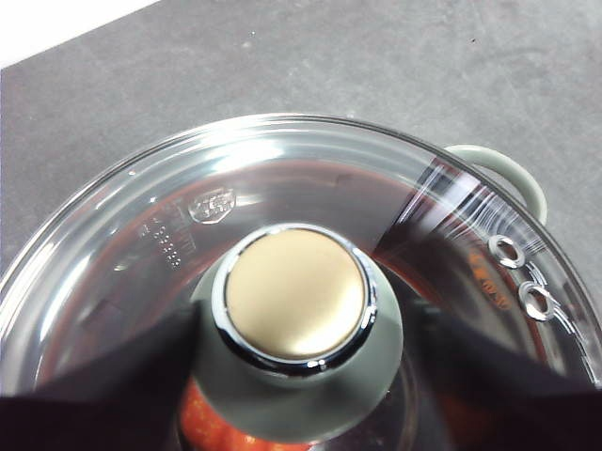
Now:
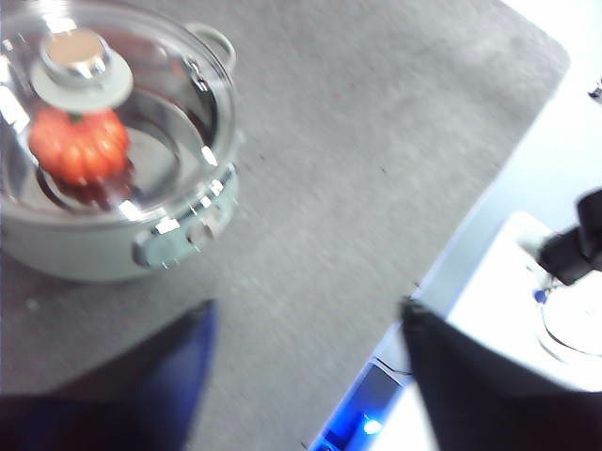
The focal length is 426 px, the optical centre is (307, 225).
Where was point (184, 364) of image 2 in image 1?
on the gripper
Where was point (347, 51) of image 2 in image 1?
out of view
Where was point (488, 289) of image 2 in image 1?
out of view
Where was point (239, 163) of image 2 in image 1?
hidden
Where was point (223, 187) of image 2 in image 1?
out of view
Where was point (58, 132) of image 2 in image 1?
hidden
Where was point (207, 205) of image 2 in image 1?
out of view
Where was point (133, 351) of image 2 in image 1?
on the gripper
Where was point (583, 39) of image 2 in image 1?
out of view
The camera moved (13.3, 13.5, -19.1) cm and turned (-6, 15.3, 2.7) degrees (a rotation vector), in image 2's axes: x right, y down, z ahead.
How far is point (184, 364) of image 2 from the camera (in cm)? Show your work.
Same point in image 1: it moves with the camera, so can't triangulate
Estimated depth ~ 10.5 cm
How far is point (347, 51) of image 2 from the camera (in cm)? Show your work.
Same point in image 1: out of view, so can't triangulate
Estimated depth ~ 65.2 cm
